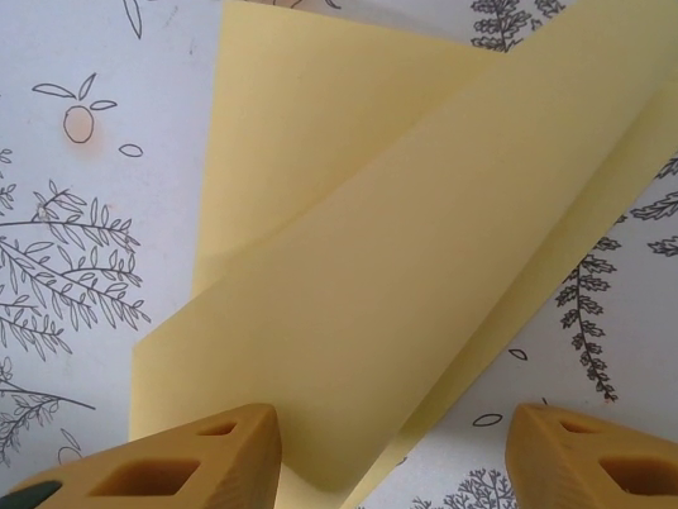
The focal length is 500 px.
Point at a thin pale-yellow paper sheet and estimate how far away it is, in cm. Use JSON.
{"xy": [407, 188], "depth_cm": 8.0}
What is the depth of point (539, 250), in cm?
8.1
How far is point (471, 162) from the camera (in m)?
0.076
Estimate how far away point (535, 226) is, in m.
0.076
